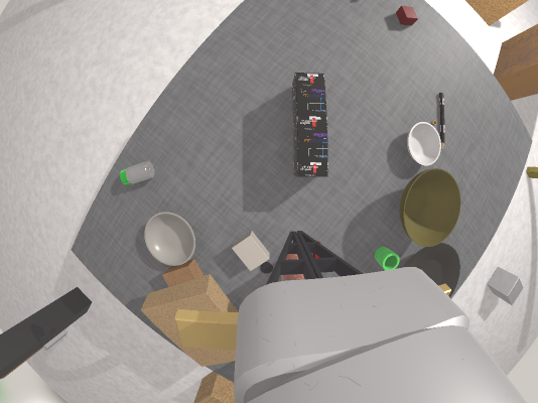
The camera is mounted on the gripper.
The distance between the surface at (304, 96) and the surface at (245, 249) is 264 millimetres.
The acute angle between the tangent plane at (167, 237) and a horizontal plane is 1°.
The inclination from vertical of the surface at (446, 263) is 65°.
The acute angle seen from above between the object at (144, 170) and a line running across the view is 15°.
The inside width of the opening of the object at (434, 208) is 132 millimetres.
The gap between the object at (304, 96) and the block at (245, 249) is 122 millimetres.
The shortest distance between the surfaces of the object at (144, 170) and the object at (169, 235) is 66 millimetres.
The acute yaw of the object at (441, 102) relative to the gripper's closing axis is 85°.
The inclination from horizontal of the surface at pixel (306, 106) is 0°.
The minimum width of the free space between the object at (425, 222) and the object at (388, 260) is 38 millimetres.
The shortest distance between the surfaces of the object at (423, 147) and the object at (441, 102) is 25 millimetres.
